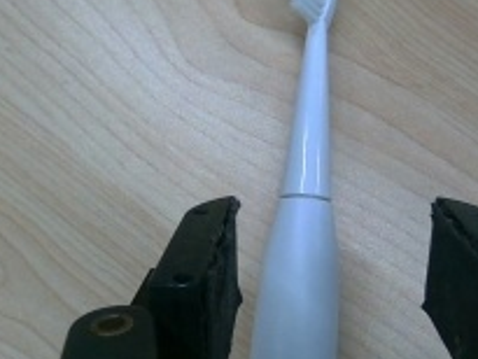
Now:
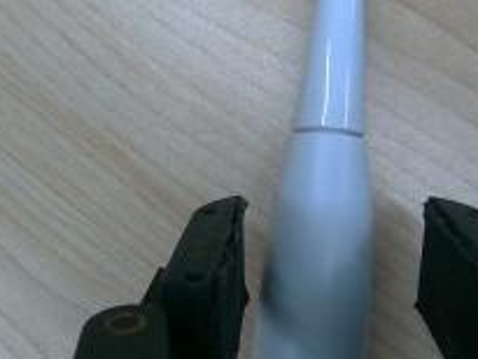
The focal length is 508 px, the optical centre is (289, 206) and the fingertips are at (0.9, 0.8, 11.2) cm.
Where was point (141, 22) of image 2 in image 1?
[165, 117]
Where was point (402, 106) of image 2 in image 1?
[359, 178]
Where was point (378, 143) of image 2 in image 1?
[343, 206]
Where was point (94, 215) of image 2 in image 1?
[126, 263]
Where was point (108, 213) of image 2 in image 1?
[137, 261]
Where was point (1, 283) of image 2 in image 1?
[48, 317]
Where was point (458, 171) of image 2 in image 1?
[402, 226]
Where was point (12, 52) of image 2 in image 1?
[66, 139]
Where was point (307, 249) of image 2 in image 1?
[290, 287]
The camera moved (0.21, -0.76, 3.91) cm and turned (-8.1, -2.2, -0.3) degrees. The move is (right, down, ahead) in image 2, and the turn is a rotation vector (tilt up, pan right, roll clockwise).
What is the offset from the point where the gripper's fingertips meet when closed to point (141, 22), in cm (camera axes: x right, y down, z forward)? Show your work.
Same point in image 1: (165, 117)
Lens distortion: small
With the camera's turn undone = (165, 117) rotated by (8.1, 2.2, 0.3) degrees = (182, 41)
Disparity in x = 182 - 141 = 41 px
Pixels from centre = 182 - 289 = -107 px
Depth = (focal length × move right - pixels from centre × move ahead) / disparity = (508 × 0.21 - (-107) × 3.91) / 41 = (106.68 - (-418.37)) / 41 = 525.05 / 41 = 12.8 cm
Right of the camera = (x - centre x) × depth / focal length = (141 - 289) × 12.8 / 508 = -3.7 cm
Down from the camera = (y - centre y) × depth / focal length = (22 - 206) × 12.8 / 508 = -4.6 cm
Offset = (right, down, depth) - fingertips = (-3.7, -4.6, 12.8) - (0.9, 0.8, 11.2) = (-4.6, -5.4, 1.6) cm
Between the fingers? no
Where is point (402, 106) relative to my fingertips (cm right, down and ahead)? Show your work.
Same point in image 1: (359, 178)
Lens distortion: small
With the camera's turn undone = (359, 178) rotated by (8.1, 2.2, 0.3) degrees = (381, 105)
Disparity in x = 381 - 402 = -21 px
Pixels from centre = 381 - 289 = 92 px
Depth = (focal length × move right - pixels from centre × move ahead) / disparity = (508 × 0.21 - 92 × 3.91) / (-21) = (106.68 - 359.72) / (-21) = -253.04 / (-21) = 12.0 cm
Right of the camera = (x - centre x) × depth / focal length = (402 - 289) × 12.0 / 508 = 2.7 cm
Down from the camera = (y - centre y) × depth / focal length = (106 - 206) × 12.0 / 508 = -2.4 cm
Offset = (right, down, depth) - fingertips = (2.7, -2.4, 12.0) - (0.9, 0.8, 11.2) = (1.8, -3.2, 0.8) cm
Between the fingers? no
